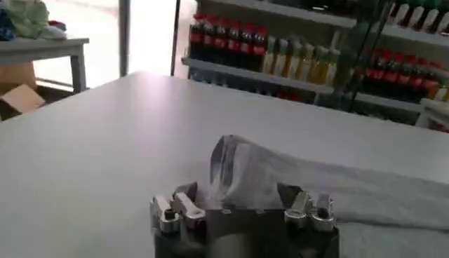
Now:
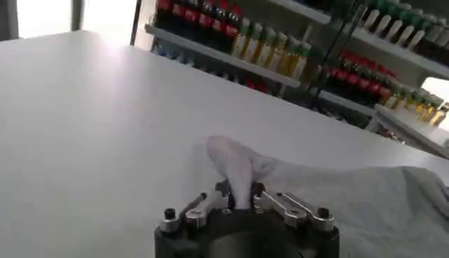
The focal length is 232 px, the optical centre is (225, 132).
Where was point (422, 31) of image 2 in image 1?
out of view
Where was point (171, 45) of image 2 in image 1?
[206, 72]
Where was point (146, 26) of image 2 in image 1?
[182, 58]
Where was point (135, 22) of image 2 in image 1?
[173, 56]
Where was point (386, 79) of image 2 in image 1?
[431, 71]
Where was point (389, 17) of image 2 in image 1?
[421, 8]
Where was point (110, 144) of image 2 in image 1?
[177, 150]
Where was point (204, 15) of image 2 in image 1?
[232, 41]
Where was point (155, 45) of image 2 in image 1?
[191, 74]
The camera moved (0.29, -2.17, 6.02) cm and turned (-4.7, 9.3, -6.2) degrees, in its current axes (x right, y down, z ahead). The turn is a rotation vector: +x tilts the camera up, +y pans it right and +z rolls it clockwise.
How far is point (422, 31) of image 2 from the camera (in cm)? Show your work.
In image 1: out of view, so can't triangulate
Estimated depth ~ 125.9 cm
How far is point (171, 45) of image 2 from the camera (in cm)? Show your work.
In image 1: (206, 72)
Lens distortion: small
Corrected for the turn = (206, 72) rotated by (4.7, -9.3, 6.2) degrees = (174, 45)
Parallax in x = 174 - 171 = 3 px, too small to triangulate
Estimated depth ~ 144.4 cm
